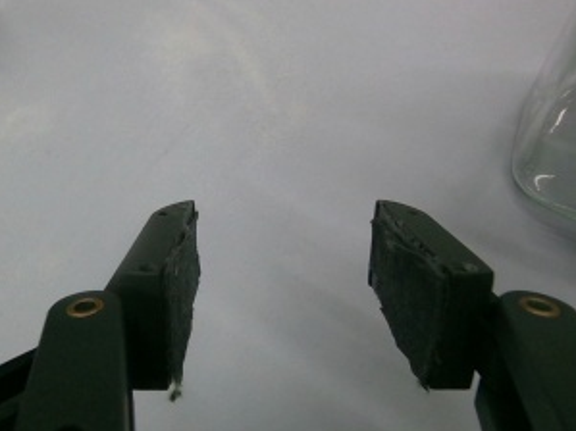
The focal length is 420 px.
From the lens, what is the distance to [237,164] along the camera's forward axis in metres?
0.176

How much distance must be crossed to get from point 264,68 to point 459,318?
0.161m

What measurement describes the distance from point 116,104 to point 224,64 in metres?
0.058

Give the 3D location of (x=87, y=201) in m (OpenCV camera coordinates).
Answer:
(-0.088, -0.006, 0.175)

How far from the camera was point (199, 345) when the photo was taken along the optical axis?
14.1 centimetres

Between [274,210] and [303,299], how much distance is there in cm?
3.7

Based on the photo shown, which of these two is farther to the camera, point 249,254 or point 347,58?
point 347,58

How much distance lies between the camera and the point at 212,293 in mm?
149

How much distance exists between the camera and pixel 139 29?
23.1 centimetres

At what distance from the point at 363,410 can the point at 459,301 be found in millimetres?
69

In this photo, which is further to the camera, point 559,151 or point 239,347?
point 559,151

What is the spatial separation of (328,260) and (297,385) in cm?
4.3

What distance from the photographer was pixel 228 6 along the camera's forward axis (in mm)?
230

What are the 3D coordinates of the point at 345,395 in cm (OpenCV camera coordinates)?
(1.7, 5.5, 12.9)

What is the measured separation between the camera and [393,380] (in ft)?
0.428

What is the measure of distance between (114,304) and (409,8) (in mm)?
205

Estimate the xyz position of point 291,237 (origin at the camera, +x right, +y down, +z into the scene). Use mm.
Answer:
(1, 8, 157)

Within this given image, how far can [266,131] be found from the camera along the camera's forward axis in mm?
182

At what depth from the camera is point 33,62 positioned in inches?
8.98

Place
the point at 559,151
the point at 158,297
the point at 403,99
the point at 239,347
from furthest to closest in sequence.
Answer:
1. the point at 403,99
2. the point at 559,151
3. the point at 239,347
4. the point at 158,297

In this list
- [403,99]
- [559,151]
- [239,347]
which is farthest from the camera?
[403,99]

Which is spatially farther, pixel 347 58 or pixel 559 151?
pixel 347 58

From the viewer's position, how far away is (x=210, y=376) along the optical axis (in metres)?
0.135
